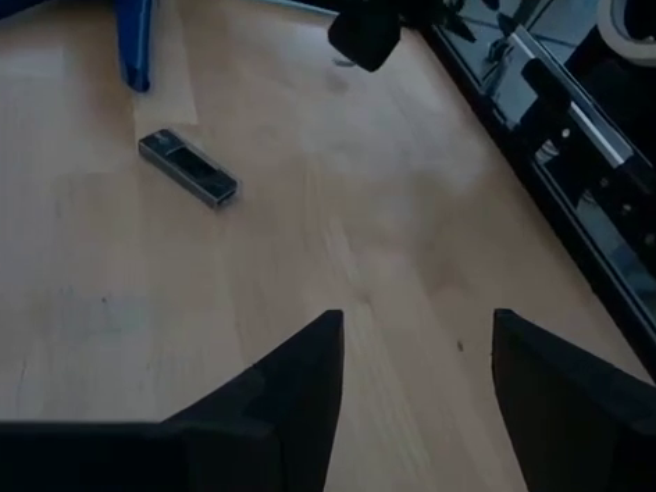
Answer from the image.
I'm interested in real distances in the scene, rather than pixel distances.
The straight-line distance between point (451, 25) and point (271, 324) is 27.4 centimeters.
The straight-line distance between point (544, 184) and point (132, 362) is 37.7 centimeters.
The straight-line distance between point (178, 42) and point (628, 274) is 43.2 centimeters.
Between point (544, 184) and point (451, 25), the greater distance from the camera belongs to point (544, 184).
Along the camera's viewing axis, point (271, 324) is 26.3 centimeters out.
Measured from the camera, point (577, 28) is 39.3 centimeters away.
